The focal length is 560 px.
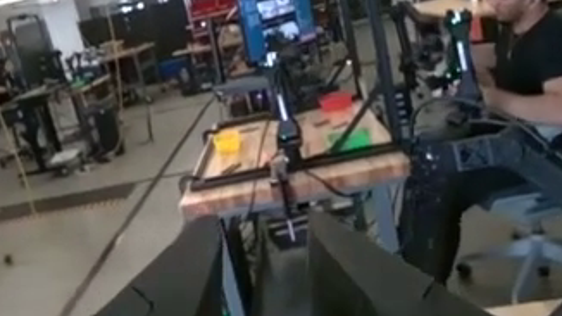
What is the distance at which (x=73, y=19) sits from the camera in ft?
18.642

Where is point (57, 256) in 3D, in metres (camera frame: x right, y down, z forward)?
(-1.644, 0.724, 3.962)

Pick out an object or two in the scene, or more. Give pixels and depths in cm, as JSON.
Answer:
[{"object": "seated person", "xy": [533, 56], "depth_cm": 222.9}]

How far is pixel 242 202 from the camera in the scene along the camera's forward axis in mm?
1880

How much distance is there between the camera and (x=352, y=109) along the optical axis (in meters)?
2.499

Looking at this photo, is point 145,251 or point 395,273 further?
point 145,251

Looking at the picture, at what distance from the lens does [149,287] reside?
0.240ft

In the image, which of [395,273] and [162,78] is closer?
[395,273]

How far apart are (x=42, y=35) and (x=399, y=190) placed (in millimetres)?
4942

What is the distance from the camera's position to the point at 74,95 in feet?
19.274

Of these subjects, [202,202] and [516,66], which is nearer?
[202,202]

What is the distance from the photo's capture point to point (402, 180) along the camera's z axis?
1862 millimetres

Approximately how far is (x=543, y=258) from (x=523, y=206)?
15.91 inches

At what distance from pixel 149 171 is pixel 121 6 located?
1.778 metres

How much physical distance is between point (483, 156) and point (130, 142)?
6.213 meters

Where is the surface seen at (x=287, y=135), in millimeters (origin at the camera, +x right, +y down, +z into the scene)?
(15, -80, 1988)

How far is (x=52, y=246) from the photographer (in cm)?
417.4

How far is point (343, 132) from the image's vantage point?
7.157 ft
